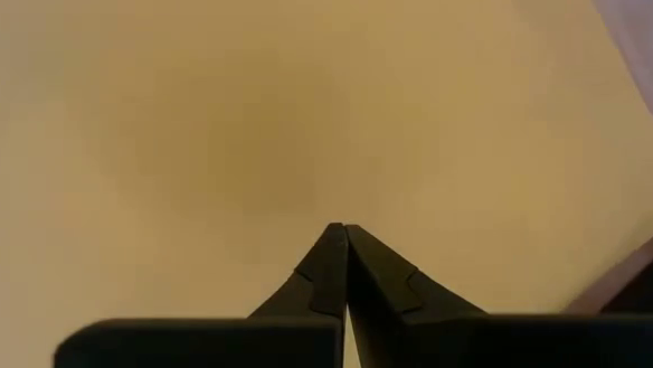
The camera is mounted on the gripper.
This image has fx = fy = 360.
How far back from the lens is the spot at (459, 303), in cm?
6.4 cm or so.
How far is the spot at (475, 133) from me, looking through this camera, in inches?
It's roughly 5.2 in from the lens.
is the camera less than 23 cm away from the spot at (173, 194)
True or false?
true
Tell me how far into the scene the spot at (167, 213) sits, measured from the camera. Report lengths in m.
It's roughly 0.119 m from the lens.
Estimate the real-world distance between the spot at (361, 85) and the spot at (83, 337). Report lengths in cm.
Approximately 10.4 cm.
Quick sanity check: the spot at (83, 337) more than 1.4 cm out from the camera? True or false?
true
